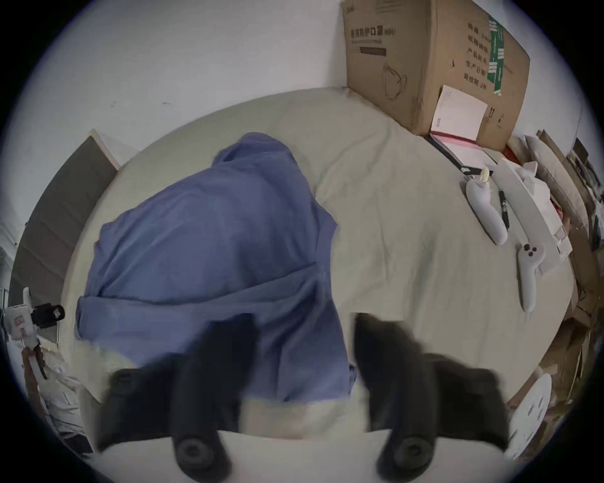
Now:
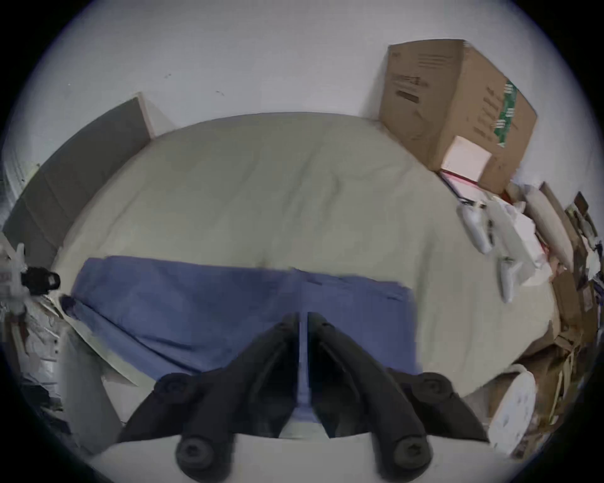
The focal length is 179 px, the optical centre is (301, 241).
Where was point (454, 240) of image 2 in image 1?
[462, 238]
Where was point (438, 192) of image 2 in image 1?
[432, 164]
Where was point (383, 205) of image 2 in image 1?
[351, 206]
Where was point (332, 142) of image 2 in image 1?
[286, 127]
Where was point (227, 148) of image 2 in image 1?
[173, 168]
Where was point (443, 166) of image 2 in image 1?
[432, 127]
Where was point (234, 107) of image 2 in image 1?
[187, 114]
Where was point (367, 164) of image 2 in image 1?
[330, 146]
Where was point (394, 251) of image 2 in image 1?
[367, 286]
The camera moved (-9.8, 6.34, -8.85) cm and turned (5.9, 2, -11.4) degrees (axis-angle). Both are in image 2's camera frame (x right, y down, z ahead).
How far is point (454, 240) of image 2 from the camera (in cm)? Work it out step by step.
Same point in image 1: (462, 238)
Lens distortion: too large to triangulate
Depth: about 28.6 cm
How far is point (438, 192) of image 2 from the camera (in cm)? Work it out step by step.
Same point in image 1: (432, 164)
Lens distortion: too large to triangulate
Depth: about 38.8 cm
